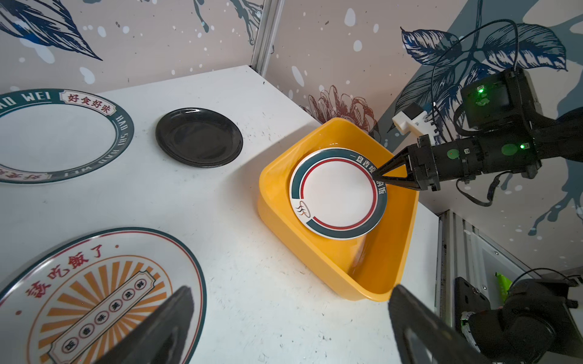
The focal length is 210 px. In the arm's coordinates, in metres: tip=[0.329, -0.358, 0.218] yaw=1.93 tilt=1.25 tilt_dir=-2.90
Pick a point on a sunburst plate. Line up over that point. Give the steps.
Sunburst plate: at (94, 299)
Spot straight below the gripper: (227, 350)
Offset right in the image: about -0.147 m
Offset up in the image: about 0.036 m
Image right, in the arm's axes = (cos(yaw), sin(yaw)) = (cos(1.93), sin(1.93)) = (-0.352, 0.936)
Image up, in the arm's axes = (-sin(yaw), cos(yaw)) = (-0.936, -0.352)
Move = offset right * image right + offset up * image up = -0.147 * (-0.352, 0.936) + 0.036 * (-0.936, -0.352) = (0.018, -0.150) m
New position = tip + move = (0.329, -0.358) + (0.018, -0.150) = (0.347, -0.508) m
Length of the move = sqrt(0.018^2 + (-0.150)^2) = 0.151 m
Lined up to begin with (within 0.02 m)? 0.151 >= 0.02, so no
